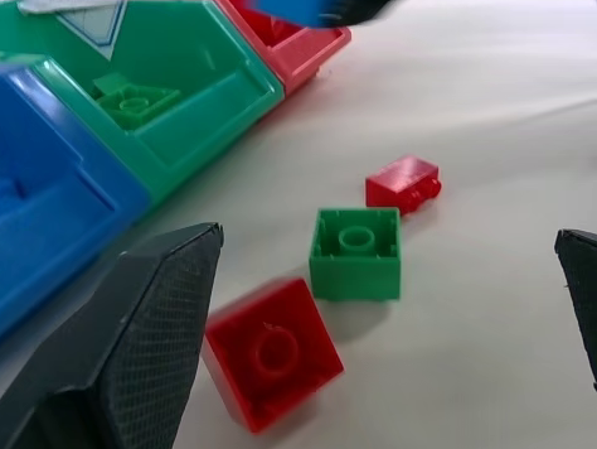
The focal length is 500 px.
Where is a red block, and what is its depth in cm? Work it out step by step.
Position in the image: (268, 348)
Endpoints: (215, 381), (324, 327)
Size in the image = sqrt((324 - 215)**2 + (381 - 327)**2) = 122 px
Physical size ~ 3.5 cm
Distance = focal length * physical size / size in the image = 500 * 3.5 / 122 = 14.3 cm
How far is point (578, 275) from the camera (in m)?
0.096
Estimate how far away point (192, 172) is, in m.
0.232
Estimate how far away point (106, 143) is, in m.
0.197
